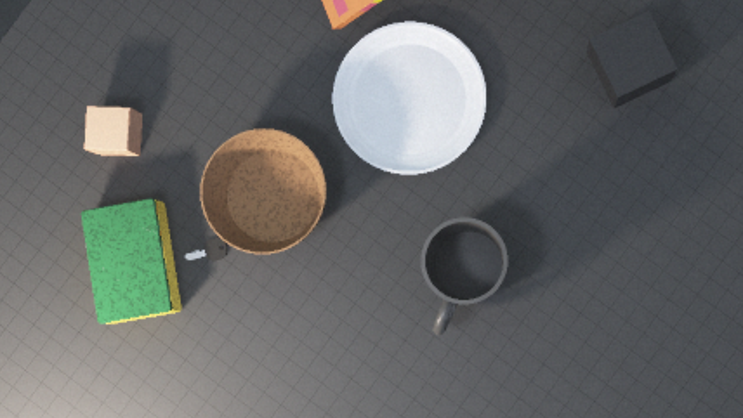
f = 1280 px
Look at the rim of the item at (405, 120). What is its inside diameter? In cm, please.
13.9 cm

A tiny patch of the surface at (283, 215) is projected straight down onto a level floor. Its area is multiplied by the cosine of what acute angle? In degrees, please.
0°

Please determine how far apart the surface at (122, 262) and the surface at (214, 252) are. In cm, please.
8.4 cm

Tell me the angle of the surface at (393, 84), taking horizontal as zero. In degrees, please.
0°

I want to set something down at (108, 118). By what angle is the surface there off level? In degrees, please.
0°

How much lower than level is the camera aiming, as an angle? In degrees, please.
81°

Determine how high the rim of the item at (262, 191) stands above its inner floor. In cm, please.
4.5 cm

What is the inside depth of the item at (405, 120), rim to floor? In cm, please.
0.8 cm

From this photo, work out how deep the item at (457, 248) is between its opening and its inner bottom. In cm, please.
7.7 cm

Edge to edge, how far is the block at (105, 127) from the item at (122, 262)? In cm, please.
4.7 cm

